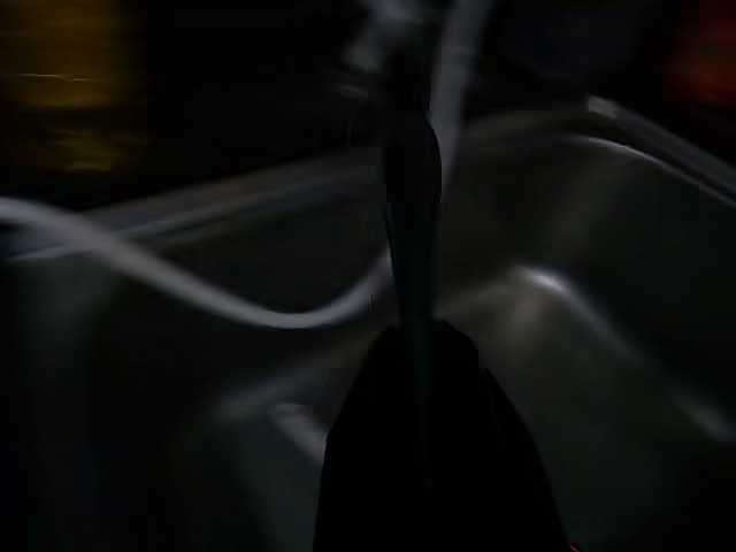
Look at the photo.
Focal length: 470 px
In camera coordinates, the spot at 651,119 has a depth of 46.4 centimeters.
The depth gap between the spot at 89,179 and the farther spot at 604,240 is 22.8 centimeters.
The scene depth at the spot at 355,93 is 36.9 centimeters.
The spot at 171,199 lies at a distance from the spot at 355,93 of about 16.6 centimeters.
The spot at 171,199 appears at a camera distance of 29.1 centimeters.
